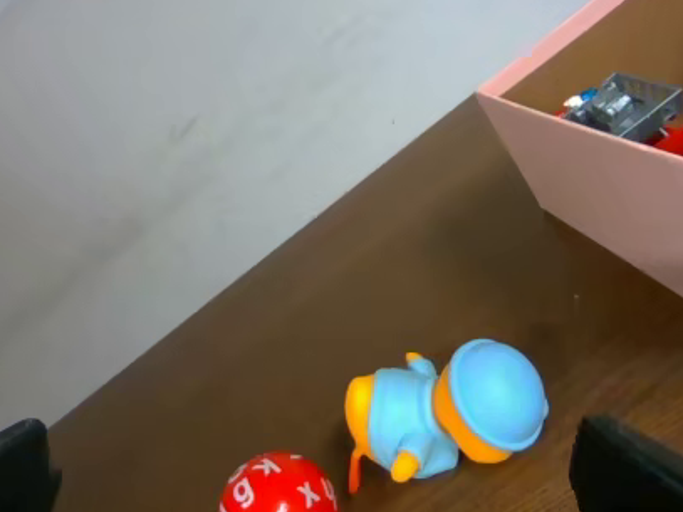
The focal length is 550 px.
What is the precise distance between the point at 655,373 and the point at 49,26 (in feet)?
1.856

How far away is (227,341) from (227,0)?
13.34 inches

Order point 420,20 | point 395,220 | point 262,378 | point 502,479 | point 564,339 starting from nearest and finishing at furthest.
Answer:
point 502,479 → point 564,339 → point 262,378 → point 395,220 → point 420,20

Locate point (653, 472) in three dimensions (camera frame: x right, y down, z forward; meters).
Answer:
(0.042, 0.029, 0.076)

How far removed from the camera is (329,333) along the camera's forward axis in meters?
0.449

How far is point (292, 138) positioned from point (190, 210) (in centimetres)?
14.0

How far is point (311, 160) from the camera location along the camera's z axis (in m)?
0.611

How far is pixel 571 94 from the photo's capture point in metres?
0.357

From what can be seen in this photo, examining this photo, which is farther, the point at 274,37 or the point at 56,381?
the point at 56,381

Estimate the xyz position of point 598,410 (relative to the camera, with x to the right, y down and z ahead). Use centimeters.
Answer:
(12.2, 7.3, 26.3)

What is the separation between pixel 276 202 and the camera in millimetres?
622

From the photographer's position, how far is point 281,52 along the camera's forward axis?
1.832 feet

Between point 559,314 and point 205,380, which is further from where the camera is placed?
point 205,380

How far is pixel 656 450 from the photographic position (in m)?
0.079

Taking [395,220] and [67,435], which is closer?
[395,220]

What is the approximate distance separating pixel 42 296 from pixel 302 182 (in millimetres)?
327

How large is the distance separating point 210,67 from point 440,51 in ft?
0.806

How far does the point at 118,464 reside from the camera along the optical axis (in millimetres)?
505

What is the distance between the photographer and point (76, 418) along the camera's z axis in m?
0.650

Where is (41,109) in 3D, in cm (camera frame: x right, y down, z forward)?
(-30.3, -14.7, 53.4)

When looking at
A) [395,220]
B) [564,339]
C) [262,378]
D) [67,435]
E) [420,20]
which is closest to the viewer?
[564,339]

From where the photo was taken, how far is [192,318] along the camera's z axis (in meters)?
0.653

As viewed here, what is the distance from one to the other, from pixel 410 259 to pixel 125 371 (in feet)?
1.330
